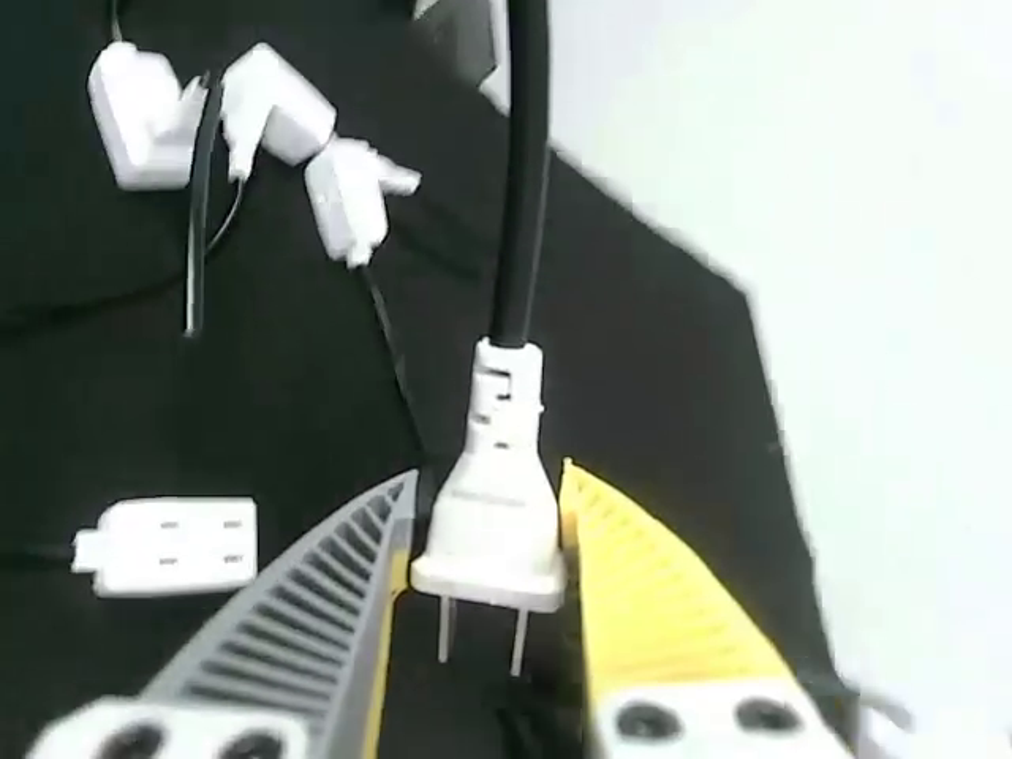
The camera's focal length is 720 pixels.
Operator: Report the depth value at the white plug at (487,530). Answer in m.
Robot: 0.112m.
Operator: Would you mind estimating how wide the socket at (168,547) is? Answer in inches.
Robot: 1.3in.
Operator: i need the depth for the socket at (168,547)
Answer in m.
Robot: 0.250m.
